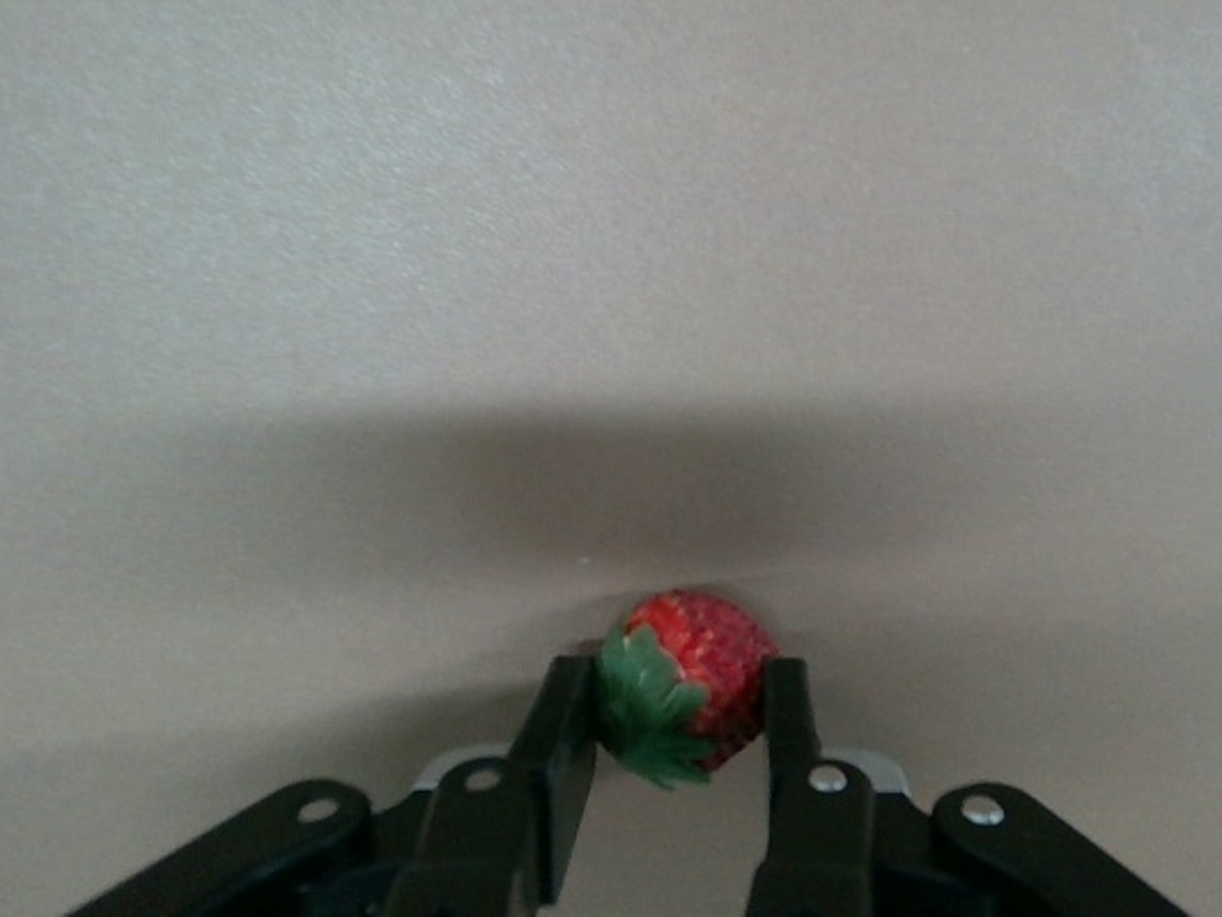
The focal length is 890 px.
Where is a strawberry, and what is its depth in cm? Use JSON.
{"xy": [681, 665], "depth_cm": 14.8}
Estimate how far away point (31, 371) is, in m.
0.144
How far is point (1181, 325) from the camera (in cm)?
18.9
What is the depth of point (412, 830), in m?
0.114
